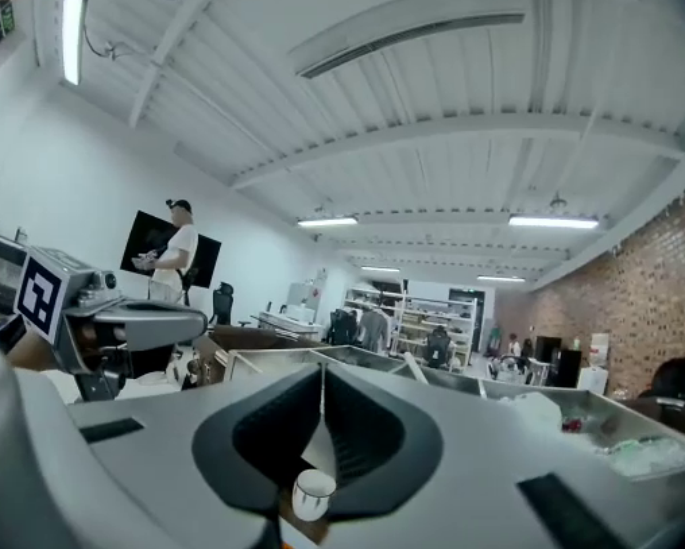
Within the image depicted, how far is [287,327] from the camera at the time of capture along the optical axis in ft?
9.947

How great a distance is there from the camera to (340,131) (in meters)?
1.740

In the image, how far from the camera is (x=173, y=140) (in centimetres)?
185.8

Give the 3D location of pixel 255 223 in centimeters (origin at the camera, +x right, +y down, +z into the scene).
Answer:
(-148.9, -87.1, 320.9)

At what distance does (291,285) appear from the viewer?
4022 millimetres

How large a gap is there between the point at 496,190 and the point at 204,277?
12.618 ft

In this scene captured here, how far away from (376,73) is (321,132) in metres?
0.840

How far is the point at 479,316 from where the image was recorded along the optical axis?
13.186 feet

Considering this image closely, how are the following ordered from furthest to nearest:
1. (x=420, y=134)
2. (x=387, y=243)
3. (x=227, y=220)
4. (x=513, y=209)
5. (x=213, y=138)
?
(x=387, y=243)
(x=227, y=220)
(x=513, y=209)
(x=213, y=138)
(x=420, y=134)

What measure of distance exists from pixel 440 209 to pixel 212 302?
3.641 meters

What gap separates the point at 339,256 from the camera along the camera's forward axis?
4.820 meters

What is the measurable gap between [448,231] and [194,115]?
4023mm

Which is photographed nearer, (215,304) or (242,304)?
(215,304)

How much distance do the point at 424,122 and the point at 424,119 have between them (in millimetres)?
32

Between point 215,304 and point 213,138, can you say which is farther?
point 215,304

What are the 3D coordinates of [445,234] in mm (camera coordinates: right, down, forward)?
(1866, -705, 3421)

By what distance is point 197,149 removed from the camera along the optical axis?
2.085 meters

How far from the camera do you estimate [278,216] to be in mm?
3617

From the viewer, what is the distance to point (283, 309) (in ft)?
12.035

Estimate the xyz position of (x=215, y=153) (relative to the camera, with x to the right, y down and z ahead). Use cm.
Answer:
(-172.9, -164.7, 217.5)

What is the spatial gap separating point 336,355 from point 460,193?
260.4cm

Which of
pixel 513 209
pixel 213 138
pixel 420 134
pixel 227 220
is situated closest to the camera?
pixel 420 134

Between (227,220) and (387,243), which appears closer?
(227,220)
